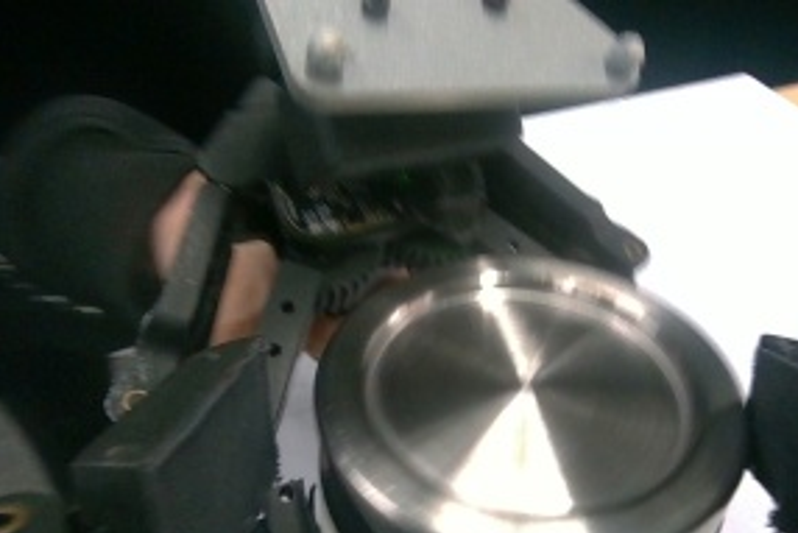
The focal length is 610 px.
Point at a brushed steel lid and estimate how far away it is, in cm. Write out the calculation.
Position in the image: (531, 403)
Opposite edges: (325, 460), (740, 438)
Span in the image = sqrt((740 - 325)**2 + (460 - 438)**2) = 416 px
True span ~ 5.5 cm
Distance from the camera = focal length * true span / span in the image = 610 * 5.5 / 416 = 8.1 cm
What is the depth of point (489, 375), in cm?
8.6
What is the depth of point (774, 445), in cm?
8.6
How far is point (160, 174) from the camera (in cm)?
21.5
